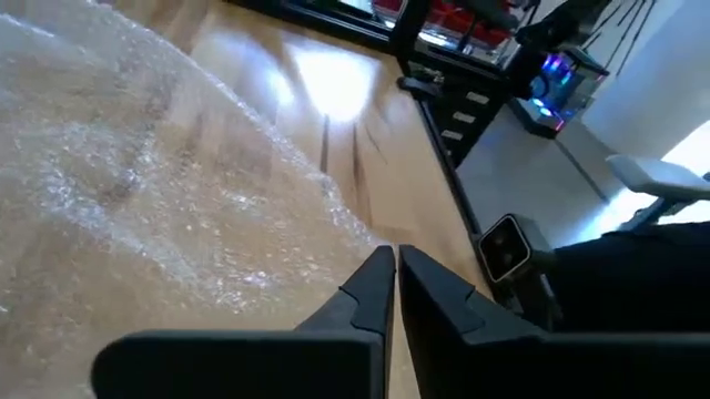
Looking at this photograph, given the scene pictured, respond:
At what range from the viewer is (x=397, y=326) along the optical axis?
0.243m

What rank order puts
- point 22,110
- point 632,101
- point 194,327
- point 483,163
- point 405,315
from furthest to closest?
1. point 632,101
2. point 483,163
3. point 22,110
4. point 194,327
5. point 405,315

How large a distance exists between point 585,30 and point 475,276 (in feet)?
1.805

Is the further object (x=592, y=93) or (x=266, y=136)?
(x=592, y=93)

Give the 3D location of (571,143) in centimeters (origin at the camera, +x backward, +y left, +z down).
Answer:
(-290.0, -173.9, -49.2)

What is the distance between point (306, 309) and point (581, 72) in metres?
3.239

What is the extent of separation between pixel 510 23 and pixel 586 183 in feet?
3.887

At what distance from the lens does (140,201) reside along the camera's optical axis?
9.47 inches

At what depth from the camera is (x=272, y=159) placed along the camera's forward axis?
0.317 m

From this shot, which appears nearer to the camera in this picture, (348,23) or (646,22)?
(348,23)

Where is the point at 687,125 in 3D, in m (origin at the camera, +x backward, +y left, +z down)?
(-2.664, -2.467, -0.587)

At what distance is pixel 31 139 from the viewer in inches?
9.62

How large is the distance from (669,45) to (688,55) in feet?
0.537

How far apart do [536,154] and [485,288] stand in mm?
2511

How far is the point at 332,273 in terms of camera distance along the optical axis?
25.4 cm

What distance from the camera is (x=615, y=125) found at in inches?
119.00

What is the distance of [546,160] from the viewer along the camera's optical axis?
249.1 centimetres

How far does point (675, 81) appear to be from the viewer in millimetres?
2695

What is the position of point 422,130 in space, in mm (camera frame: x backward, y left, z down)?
(-459, -82, -94)

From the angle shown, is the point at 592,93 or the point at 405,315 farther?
the point at 592,93

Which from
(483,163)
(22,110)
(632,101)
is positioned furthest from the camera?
(632,101)

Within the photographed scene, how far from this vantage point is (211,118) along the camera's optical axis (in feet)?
1.078

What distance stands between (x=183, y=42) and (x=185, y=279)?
12.38 inches
